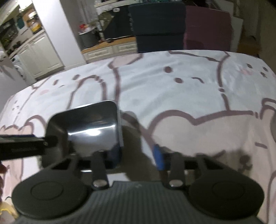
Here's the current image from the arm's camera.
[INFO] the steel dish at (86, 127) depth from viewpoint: 20 cm.
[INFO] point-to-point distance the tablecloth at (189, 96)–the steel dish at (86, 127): 19 cm.
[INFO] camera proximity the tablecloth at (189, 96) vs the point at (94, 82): The tablecloth at (189, 96).
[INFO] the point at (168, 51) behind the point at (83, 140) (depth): 13 cm.
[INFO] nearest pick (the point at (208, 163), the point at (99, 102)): The point at (208, 163).
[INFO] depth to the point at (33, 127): 26 cm.
